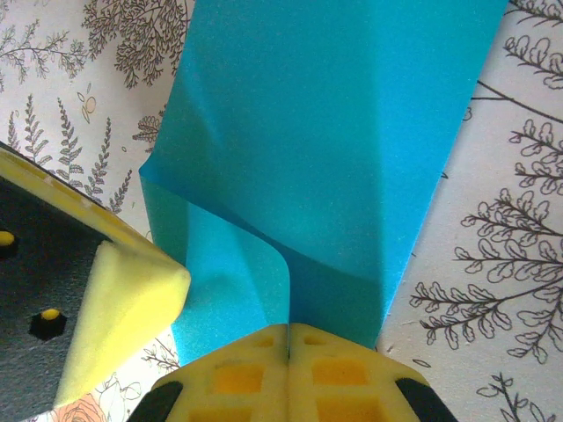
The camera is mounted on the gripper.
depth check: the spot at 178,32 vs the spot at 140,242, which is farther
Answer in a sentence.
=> The more distant is the spot at 178,32.
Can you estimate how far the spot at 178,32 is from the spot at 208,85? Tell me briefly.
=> Roughly 30 mm.
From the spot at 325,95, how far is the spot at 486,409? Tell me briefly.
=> ~84 mm
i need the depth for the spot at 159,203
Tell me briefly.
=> 121 mm, roughly.
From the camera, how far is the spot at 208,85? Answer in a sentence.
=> It's 116 mm away.
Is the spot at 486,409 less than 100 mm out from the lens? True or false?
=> true
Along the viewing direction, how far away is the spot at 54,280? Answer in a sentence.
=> I'd estimate 64 mm.
